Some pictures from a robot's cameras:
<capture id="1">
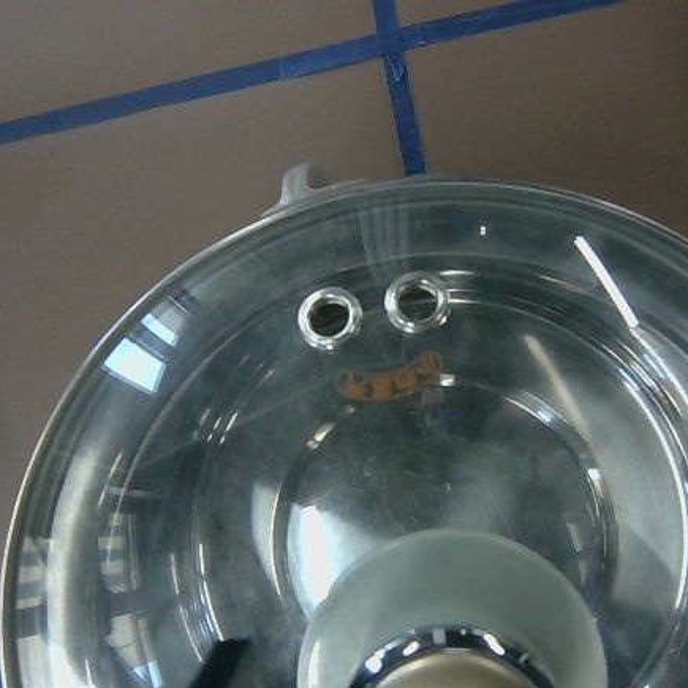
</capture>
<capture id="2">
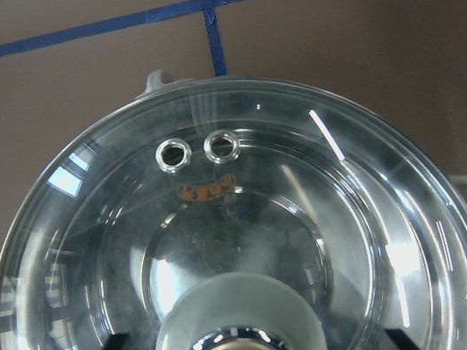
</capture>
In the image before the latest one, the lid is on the right.
